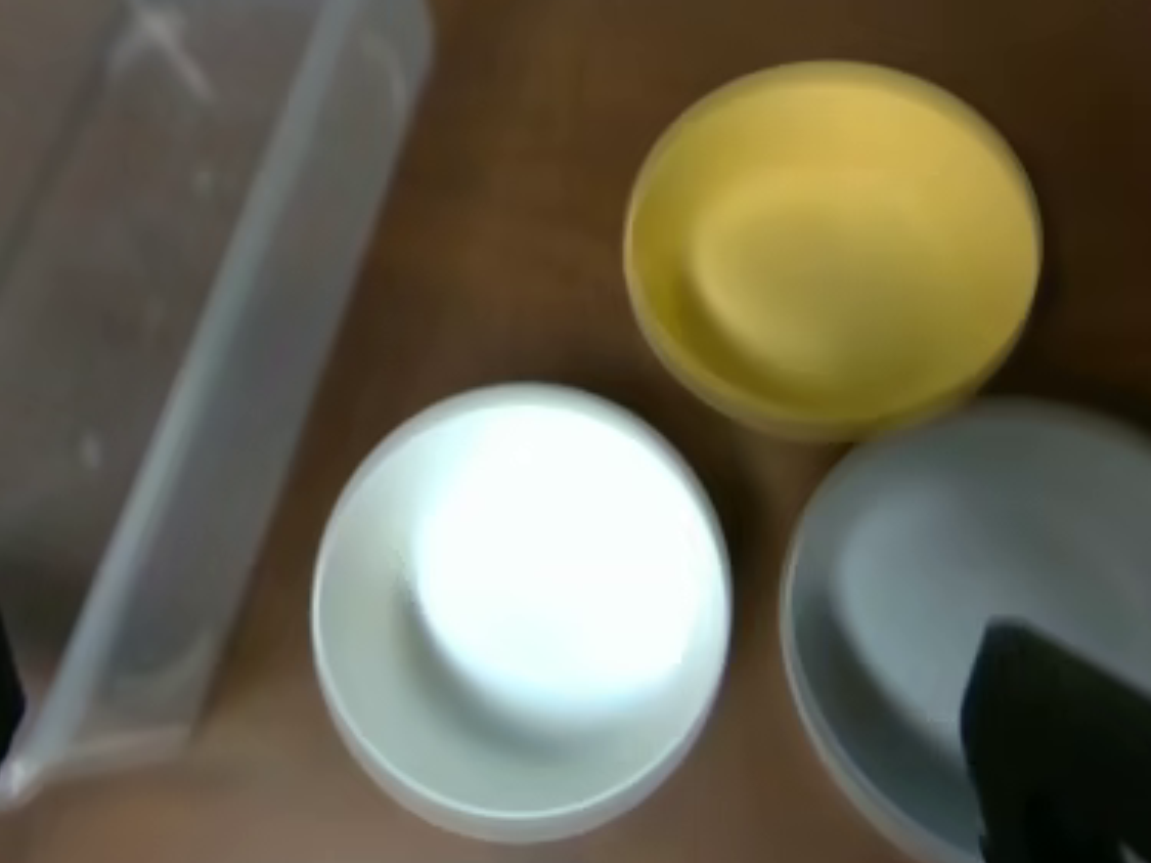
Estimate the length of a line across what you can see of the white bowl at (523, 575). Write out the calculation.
True span ~ 12.2 cm
Edges: (314, 612), (728, 612)
Apparent span = 728 - 314 = 414 px
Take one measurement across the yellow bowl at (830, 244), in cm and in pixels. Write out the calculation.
True span ~ 12.2 cm
Edges: (624, 248), (1038, 248)
Apparent span = 1038 - 624 = 414 px
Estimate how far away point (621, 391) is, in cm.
34.3
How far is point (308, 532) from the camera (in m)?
0.352
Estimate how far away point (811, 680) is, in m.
0.290
